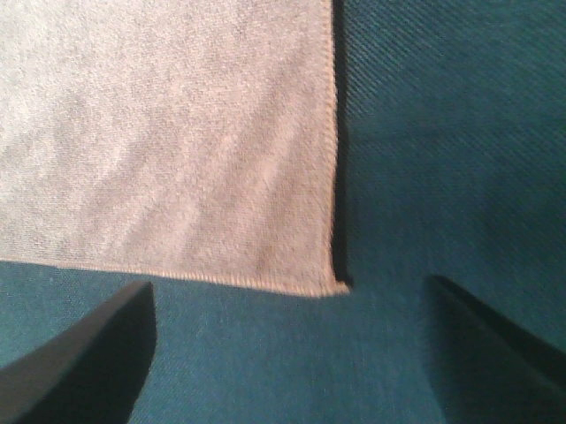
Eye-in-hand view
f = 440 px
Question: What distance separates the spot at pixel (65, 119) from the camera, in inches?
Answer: 9.8 in

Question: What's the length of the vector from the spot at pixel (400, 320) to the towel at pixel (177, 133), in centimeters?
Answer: 13.1 cm

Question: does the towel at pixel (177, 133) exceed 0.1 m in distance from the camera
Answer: yes

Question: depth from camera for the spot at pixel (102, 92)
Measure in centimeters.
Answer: 23.3 cm

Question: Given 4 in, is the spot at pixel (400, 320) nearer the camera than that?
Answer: no

